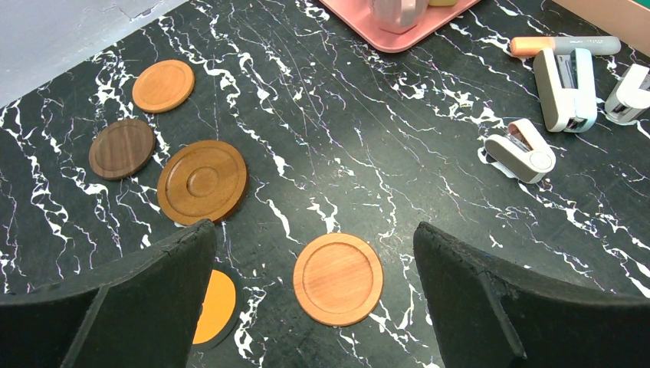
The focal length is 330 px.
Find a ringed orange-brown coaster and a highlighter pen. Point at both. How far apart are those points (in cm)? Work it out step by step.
Ringed orange-brown coaster: pixel (337, 271), depth ≈ 33.0 cm
Highlighter pen: pixel (603, 45), depth ≈ 38.4 cm
Gap across the image ≈ 40.2 cm
Depth gap = 38.4 - 33.0 = 5.4 cm
Straight-line distance = sqrt(gap across the image^2 + depth gap^2) = sqrt(40.2^2 + 5.4^2) = 40.6 cm
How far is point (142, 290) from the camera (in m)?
0.087
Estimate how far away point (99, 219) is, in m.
0.396
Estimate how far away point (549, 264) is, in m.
0.311
